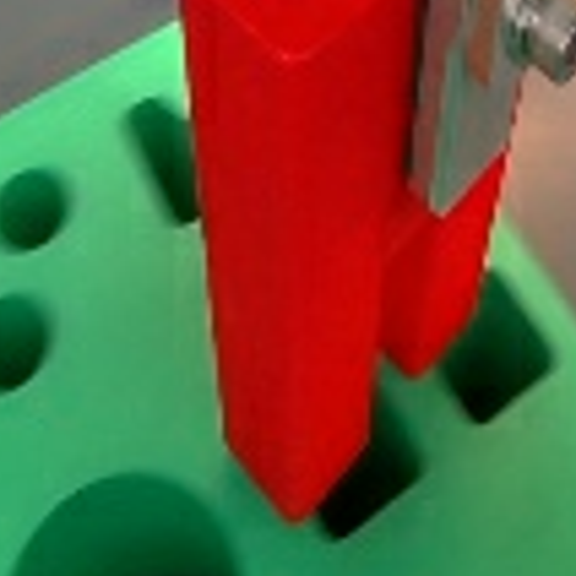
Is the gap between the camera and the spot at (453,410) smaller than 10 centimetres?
No

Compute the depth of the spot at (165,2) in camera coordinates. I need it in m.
About 0.338 metres

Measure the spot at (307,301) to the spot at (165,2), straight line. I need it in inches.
About 8.9 inches

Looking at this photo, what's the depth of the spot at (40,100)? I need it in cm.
About 25.0 centimetres

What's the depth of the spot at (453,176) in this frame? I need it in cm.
About 13.4 centimetres

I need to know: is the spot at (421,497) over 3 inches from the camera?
Yes

